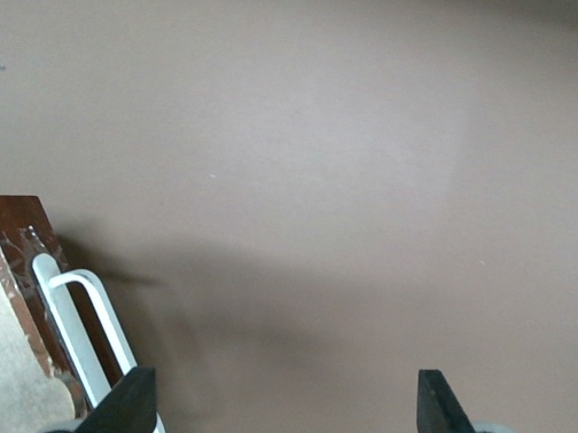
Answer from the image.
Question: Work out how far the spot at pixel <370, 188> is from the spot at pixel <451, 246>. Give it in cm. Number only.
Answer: 11.9

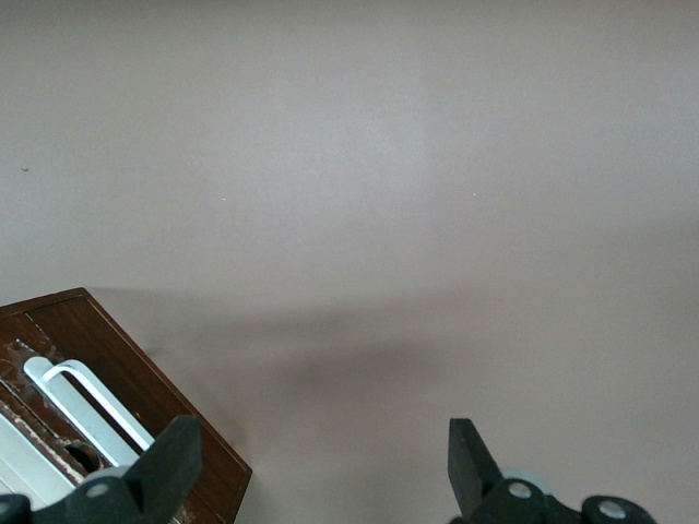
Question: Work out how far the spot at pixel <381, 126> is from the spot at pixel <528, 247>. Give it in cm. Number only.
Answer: 25.4

